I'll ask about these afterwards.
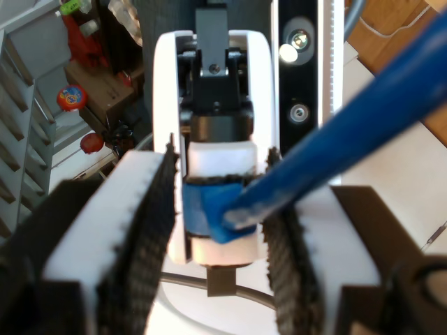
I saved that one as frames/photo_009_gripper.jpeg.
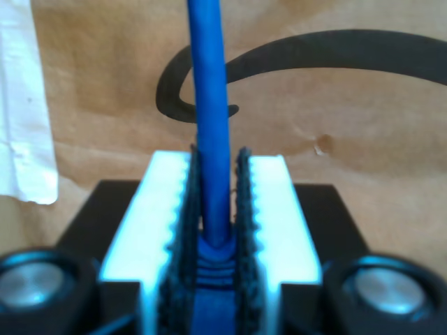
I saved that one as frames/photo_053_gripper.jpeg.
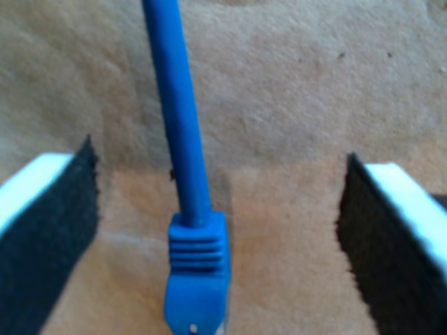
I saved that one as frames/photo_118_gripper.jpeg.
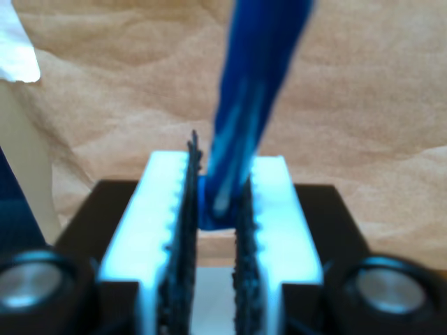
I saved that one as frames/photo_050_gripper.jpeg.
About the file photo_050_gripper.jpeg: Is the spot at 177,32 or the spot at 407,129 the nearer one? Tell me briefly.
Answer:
Going with the spot at 177,32.
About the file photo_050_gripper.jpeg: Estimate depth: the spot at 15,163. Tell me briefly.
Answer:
It's roughly 0.36 m from the lens.
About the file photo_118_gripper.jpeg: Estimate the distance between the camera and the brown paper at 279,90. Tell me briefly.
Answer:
Close to 0.10 m.
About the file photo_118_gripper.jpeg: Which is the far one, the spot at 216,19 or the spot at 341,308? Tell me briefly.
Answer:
The spot at 341,308 lies farther out.
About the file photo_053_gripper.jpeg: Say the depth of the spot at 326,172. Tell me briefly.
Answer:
Depth: 0.29 m.
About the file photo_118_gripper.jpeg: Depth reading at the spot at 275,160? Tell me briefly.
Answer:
The spot at 275,160 sits about 0.10 m away.
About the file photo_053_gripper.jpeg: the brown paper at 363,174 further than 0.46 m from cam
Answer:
No
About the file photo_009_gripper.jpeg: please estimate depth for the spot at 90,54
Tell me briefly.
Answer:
Depth: 3.32 m.
